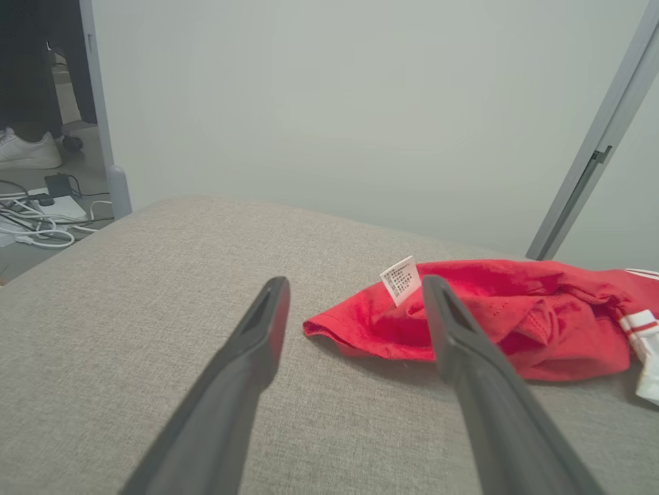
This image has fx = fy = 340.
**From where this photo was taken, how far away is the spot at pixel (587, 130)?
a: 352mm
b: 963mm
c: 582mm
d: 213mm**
c

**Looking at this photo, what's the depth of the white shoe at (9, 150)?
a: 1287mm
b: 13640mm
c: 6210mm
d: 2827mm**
a

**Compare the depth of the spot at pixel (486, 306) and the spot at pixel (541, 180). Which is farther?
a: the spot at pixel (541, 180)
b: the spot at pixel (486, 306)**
a

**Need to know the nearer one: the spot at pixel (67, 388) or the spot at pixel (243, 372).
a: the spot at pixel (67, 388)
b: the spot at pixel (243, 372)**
b

